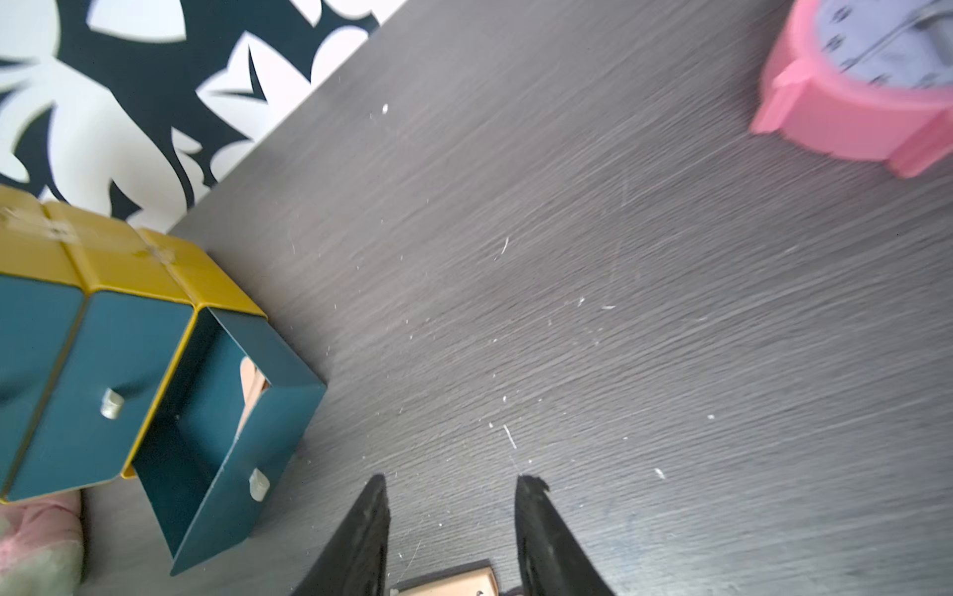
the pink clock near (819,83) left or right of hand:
right
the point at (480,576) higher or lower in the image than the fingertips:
lower
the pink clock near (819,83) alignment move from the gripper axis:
6.9 in to the right; 4.1 in up
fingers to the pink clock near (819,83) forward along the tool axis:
5.2 in
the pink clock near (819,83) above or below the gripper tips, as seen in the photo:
above
